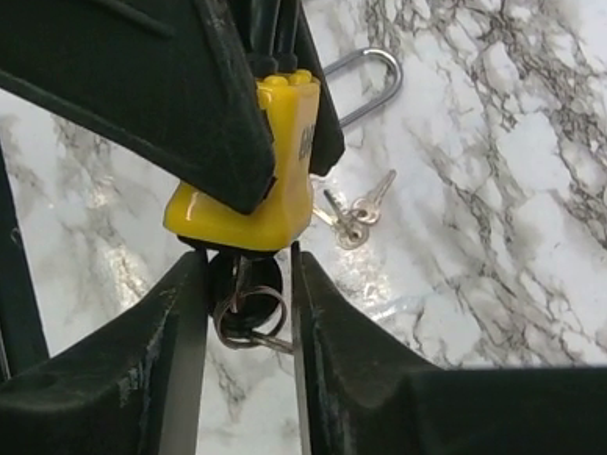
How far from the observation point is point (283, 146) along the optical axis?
12.1 cm

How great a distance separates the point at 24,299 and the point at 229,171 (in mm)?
365

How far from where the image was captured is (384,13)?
456mm

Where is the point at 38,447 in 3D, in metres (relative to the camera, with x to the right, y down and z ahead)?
(-0.021, 0.017, 0.048)

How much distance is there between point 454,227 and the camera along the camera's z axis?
417mm

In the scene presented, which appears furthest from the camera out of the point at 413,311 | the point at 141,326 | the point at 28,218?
the point at 28,218

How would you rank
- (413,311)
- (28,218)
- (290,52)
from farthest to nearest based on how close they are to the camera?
(28,218) > (413,311) > (290,52)

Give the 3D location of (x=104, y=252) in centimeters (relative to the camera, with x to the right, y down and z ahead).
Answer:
(-14.0, 1.7, 42.7)

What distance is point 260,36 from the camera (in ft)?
0.406

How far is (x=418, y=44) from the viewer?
0.449 metres

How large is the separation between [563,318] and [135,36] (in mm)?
361

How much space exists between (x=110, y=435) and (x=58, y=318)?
15.22 inches

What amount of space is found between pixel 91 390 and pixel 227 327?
8.7 cm

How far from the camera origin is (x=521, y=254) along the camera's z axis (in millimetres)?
411

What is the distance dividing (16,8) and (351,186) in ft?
1.064

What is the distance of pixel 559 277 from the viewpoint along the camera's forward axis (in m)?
0.406

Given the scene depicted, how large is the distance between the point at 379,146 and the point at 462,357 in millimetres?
150

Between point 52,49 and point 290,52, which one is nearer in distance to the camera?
point 52,49

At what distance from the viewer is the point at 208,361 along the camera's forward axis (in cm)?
40.6

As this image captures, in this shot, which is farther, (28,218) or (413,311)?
(28,218)

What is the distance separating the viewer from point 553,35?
44.5 centimetres

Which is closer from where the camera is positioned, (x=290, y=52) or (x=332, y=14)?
(x=290, y=52)

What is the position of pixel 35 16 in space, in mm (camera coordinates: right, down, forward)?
(-53, -42, 116)
